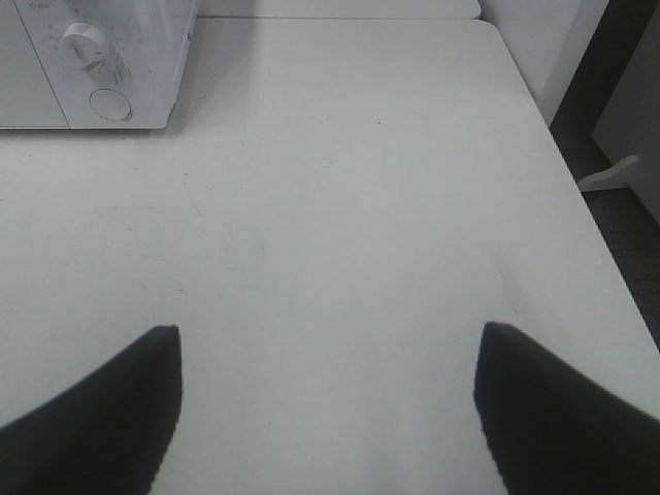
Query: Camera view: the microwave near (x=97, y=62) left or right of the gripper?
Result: left
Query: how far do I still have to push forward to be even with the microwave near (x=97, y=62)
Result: 356 millimetres
